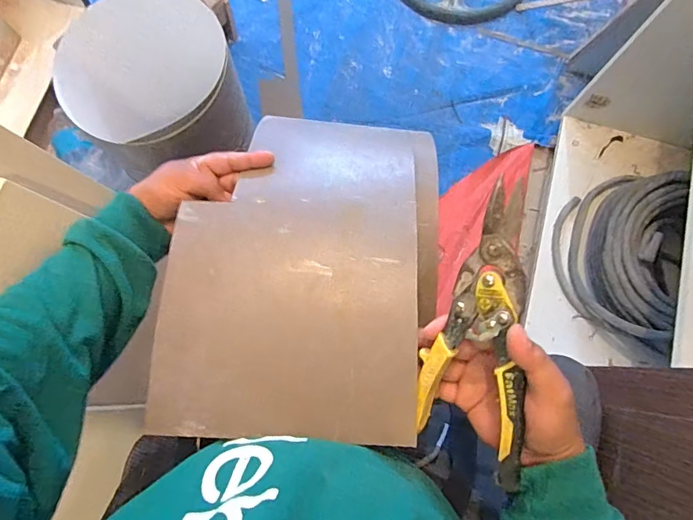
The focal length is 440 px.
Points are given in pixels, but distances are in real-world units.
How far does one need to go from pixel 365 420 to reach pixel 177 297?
0.198 m

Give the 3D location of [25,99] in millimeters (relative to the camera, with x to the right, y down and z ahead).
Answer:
(-852, -425, 1174)

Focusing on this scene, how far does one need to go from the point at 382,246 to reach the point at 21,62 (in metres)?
1.270

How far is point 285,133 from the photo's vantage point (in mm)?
518

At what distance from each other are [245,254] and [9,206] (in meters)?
0.288

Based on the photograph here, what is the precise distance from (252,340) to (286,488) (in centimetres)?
14.0

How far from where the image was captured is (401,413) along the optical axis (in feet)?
1.210

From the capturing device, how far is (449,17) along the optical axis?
1374 millimetres

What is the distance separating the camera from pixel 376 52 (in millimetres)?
1337

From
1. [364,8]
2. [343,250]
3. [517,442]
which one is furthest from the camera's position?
[364,8]

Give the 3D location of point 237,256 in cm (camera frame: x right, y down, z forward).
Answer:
(-10.2, -0.4, 41.3)

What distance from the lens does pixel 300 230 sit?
1.399 ft

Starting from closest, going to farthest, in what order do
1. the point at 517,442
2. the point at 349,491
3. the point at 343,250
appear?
the point at 349,491 < the point at 517,442 < the point at 343,250

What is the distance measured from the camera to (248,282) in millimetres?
404

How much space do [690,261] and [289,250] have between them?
2.160 ft

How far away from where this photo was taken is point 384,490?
12.52 inches

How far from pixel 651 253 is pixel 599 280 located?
0.381 ft

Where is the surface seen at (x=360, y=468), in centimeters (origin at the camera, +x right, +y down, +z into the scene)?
(1.0, 15.6, 33.2)

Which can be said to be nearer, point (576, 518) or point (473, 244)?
point (576, 518)

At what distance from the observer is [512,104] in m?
1.311

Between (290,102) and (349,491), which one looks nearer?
(349,491)

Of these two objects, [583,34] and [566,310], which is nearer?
[566,310]

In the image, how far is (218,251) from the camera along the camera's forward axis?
1.362 feet
